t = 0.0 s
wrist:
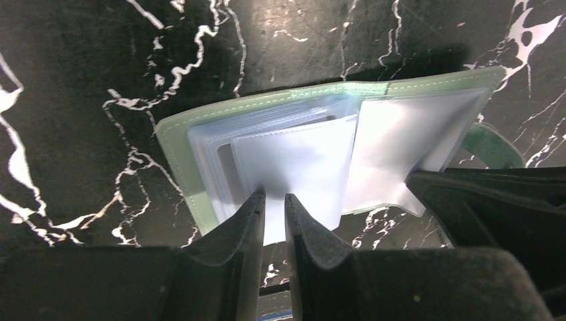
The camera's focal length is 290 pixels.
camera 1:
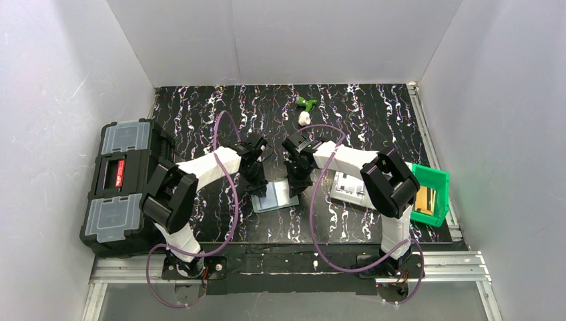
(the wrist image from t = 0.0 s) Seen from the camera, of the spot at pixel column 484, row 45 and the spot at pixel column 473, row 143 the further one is the spot at pixel column 473, row 143.
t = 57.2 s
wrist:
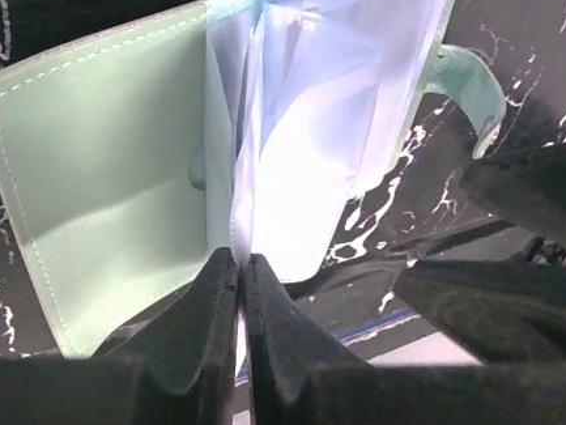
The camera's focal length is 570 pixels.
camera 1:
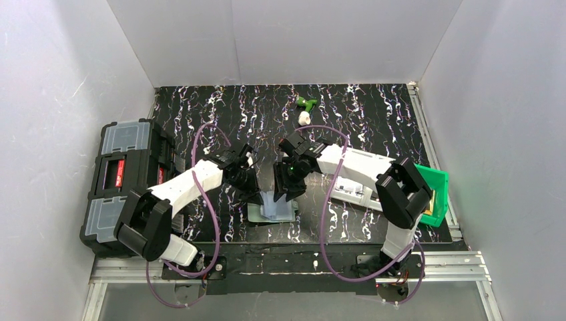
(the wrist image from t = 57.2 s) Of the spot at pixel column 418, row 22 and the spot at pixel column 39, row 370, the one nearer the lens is the spot at pixel column 39, row 370.
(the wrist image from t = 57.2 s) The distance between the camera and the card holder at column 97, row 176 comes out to 6.8 inches.
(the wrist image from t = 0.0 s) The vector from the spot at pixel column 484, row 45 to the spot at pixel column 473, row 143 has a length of 2.5 inches.
